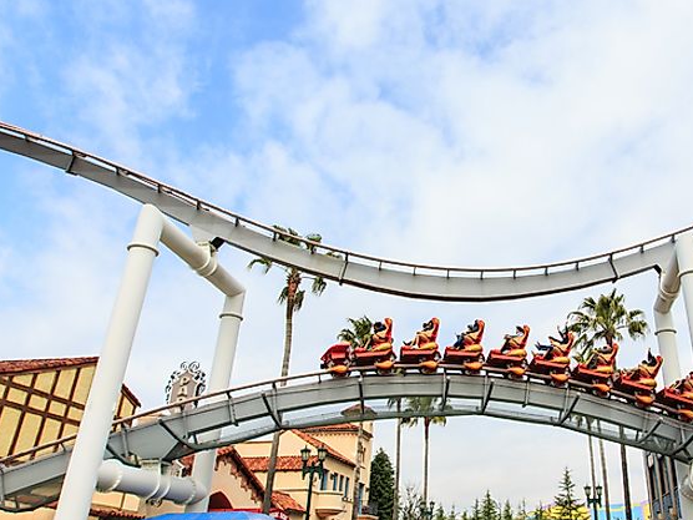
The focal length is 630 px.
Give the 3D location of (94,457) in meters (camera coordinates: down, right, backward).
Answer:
(4.57, -5.59, -15.98)

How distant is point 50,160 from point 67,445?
8590 mm

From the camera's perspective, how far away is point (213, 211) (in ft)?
69.0

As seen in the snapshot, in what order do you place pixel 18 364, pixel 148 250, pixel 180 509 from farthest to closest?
pixel 18 364, pixel 180 509, pixel 148 250

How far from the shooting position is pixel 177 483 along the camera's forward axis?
20199 mm

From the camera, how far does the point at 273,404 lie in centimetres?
1891

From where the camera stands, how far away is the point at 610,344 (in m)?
19.2

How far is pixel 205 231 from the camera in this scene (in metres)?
21.1

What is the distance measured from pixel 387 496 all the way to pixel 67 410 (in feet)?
122

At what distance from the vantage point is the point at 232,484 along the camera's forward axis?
34.6 m

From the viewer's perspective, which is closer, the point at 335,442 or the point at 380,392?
the point at 380,392

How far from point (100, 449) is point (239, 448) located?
88.3 ft

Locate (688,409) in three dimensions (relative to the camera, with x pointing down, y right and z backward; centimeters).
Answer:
(472, 1069, -1800)

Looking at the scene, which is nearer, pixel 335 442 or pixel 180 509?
pixel 180 509

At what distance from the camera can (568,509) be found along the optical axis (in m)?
61.8

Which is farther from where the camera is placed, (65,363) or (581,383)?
(65,363)

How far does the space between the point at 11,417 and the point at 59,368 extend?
2493mm

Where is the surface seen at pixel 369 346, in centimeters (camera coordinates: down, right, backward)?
(264, 81, -1942)

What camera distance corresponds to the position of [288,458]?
129 feet

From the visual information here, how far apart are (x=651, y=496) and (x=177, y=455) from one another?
48140mm

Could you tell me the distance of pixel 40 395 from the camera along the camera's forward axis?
2630 cm

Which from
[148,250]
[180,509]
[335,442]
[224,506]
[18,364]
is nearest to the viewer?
[148,250]

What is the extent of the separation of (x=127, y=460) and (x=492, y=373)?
10.6m
